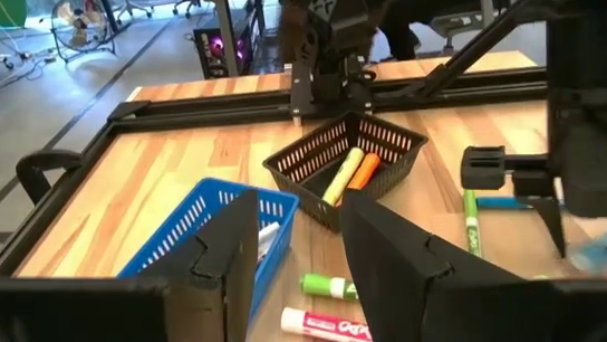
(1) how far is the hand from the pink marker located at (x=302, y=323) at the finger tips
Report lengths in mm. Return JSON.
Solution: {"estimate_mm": 217}
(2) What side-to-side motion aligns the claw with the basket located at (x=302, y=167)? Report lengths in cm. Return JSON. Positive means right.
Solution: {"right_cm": 3.0}
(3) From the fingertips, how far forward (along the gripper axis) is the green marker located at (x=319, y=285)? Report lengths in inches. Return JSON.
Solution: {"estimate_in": 6.2}
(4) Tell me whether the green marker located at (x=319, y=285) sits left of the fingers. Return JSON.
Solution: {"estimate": false}
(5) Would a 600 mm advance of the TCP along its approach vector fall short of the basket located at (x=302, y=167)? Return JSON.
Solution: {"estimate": false}
